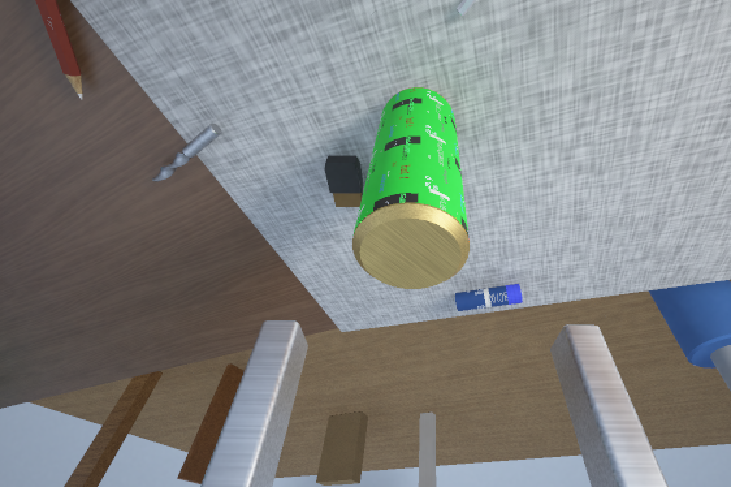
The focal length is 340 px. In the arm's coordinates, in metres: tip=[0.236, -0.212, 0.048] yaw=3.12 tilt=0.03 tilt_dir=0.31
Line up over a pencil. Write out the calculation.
Pencil: at (51, 13)
Going straight down, the gripper lands at: (430, 245)
Gap right in the picture ≈ -0.221 m
Gap up in the picture ≈ 0.055 m
Picture right, in the arm's axes = (cos(yaw), sin(yaw)) = (cos(3.12), sin(3.12)) = (-1.000, 0.022)
Picture up, in the arm's axes = (-sin(yaw), cos(yaw)) = (-0.022, -1.000)
Move = gap right × picture right + gap up × picture up = -0.221 × (-1.000, 0.022) + 0.055 × (-0.022, -1.000) = (0.220, -0.060) m
Goal = tip + move = (0.236, -0.212) + (0.220, -0.060) = (0.456, -0.272) m
Length of the move = √(0.220² + (-0.060)²) = 0.228 m
Lined up before the move (within 0.02 m)? 0.228 ≥ 0.02, so no
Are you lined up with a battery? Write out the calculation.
Battery: at (488, 297)
Going straight down, the gripper lands at: (430, 245)
Gap right in the picture ≈ 0.071 m
Gap up in the picture ≈ -0.187 m
Picture right, in the arm's axes = (cos(yaw), sin(yaw)) = (cos(3.12), sin(3.12)) = (-1.000, 0.022)
Picture up, in the arm's axes = (-sin(yaw), cos(yaw)) = (-0.022, -1.000)
Move = gap right × picture right + gap up × picture up = 0.071 × (-1.000, 0.022) + (-0.187) × (-0.022, -1.000) = (-0.067, 0.189) m
Goal = tip + move = (0.236, -0.212) + (-0.067, 0.189) = (0.169, -0.023) m
Length of the move = √((-0.067)² + 0.189²) = 0.201 m
Lined up (within 0.02 m)? 0.201 ≥ 0.02, so no
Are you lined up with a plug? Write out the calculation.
Plug: at (345, 180)
Going straight down, the gripper lands at: (430, 245)
Gap right in the picture ≈ -0.064 m
Gap up in the picture ≈ -0.048 m, ignoring height (the point only appears above the landing spot because of the viewpoint)
Picture right, in the arm's axes = (cos(yaw), sin(yaw)) = (cos(3.12), sin(3.12)) = (-1.000, 0.022)
Picture up, in the arm's axes = (-sin(yaw), cos(yaw)) = (-0.022, -1.000)
Move = gap right × picture right + gap up × picture up = -0.064 × (-1.000, 0.022) + (-0.048) × (-0.022, -1.000) = (0.065, 0.047) m
Goal = tip + move = (0.236, -0.212) + (0.065, 0.047) = (0.301, -0.165) m
Length of the move = √(0.065² + 0.047²) = 0.080 m
Lined up (within 0.02 m)? 0.080 ≥ 0.02, so no
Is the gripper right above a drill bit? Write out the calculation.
Drill bit: at (190, 151)
Going straight down, the gripper lands at: (430, 245)
Gap right in the picture ≈ -0.179 m
Gap up in the picture ≈ -0.030 m, ignoring height (the point only appears above the landing spot because of the viewpoint)
Picture right, in the arm's axes = (cos(yaw), sin(yaw)) = (cos(3.12), sin(3.12)) = (-1.000, 0.022)
Picture up, in the arm's axes = (-sin(yaw), cos(yaw)) = (-0.022, -1.000)
Move = gap right × picture right + gap up × picture up = -0.179 × (-1.000, 0.022) + (-0.030) × (-0.022, -1.000) = (0.180, 0.026) m
Goal = tip + move = (0.236, -0.212) + (0.180, 0.026) = (0.416, -0.186) m
Length of the move = √(0.180² + 0.026²) = 0.182 m
Lined up (within 0.02 m)? 0.182 ≥ 0.02, so no
